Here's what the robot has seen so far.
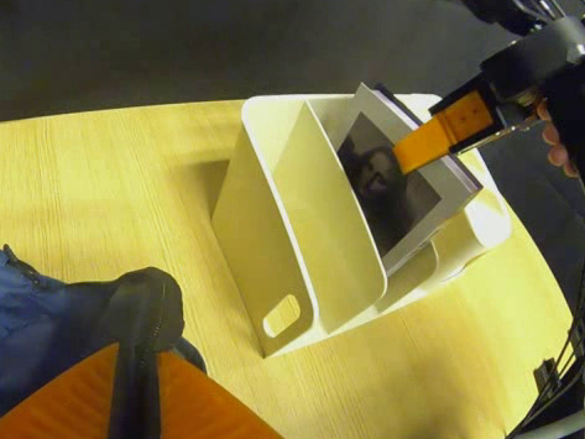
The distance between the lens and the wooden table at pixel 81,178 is 19.4in.
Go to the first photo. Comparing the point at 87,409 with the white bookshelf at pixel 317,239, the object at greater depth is the white bookshelf at pixel 317,239.
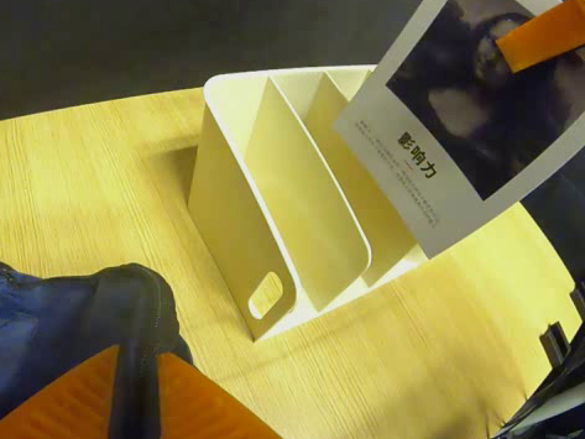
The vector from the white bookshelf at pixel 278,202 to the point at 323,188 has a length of 3.7in.
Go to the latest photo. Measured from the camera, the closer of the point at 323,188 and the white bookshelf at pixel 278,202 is the point at 323,188.
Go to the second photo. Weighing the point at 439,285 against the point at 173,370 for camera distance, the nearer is the point at 173,370.
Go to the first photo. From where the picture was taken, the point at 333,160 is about 17.3in away.
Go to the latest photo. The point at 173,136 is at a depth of 23.1in.
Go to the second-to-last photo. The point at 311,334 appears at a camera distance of 18.9in.
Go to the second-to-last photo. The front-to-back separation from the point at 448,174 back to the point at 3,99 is 3.1in.
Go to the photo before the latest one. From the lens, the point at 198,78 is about 23.2in away.
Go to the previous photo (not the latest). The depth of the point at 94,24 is 15.4in.
